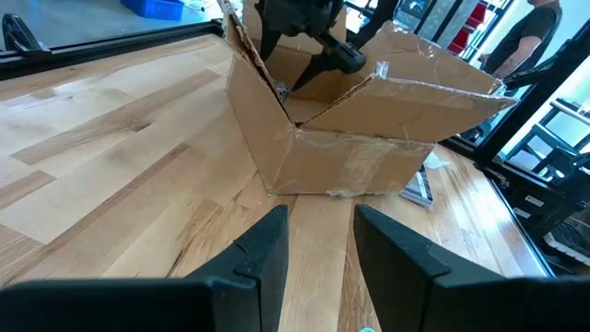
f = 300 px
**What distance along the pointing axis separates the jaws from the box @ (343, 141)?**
Still 20.5 cm.

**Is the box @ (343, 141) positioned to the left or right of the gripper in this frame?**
Hmm, right.

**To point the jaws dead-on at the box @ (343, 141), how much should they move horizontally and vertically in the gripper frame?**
Move 3.6 cm to the right and 2.4 cm down.

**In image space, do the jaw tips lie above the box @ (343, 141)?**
No.

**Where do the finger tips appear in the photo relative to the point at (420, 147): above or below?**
The finger tips appear below the point at (420, 147) in the photo.

